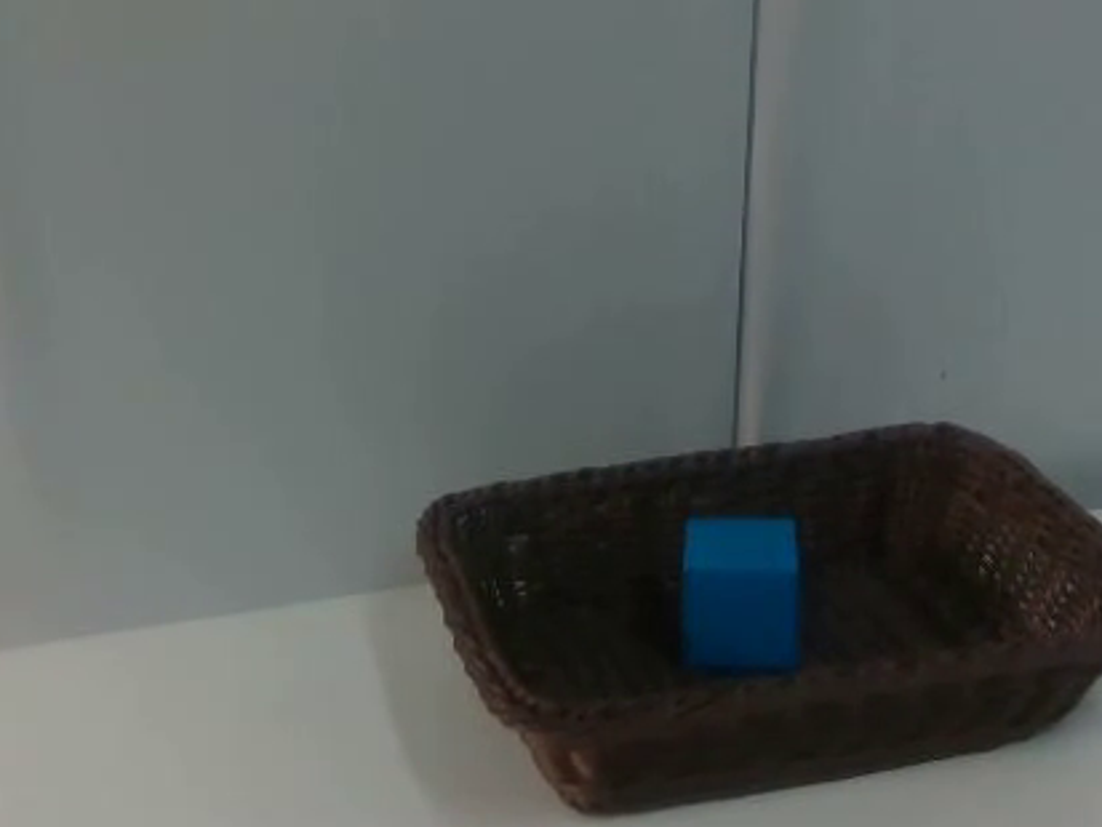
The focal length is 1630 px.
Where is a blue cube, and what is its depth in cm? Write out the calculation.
Pixel: (737, 558)
Opposite edges: (684, 594), (799, 594)
Size in pixels = 799 − 684 = 115 px
True size ≈ 4.8 cm
Distance from the camera = focal length × true size / size in pixels = 1630 × 4.8 / 115 = 68.0 cm
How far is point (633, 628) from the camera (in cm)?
76.8
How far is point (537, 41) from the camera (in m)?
0.708
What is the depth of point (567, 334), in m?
0.783
